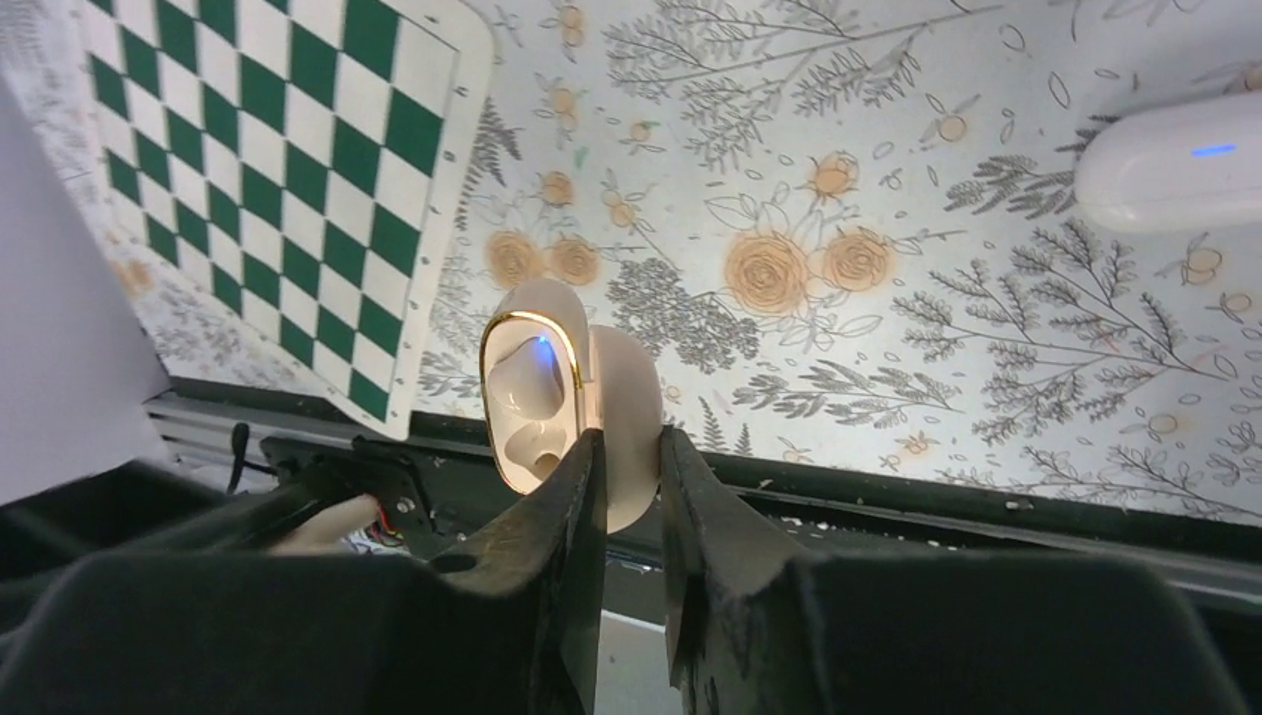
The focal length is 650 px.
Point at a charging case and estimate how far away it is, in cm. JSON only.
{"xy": [567, 371], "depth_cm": 14.3}
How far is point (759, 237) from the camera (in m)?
0.30
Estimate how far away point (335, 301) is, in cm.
45.7
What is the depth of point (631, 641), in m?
0.49
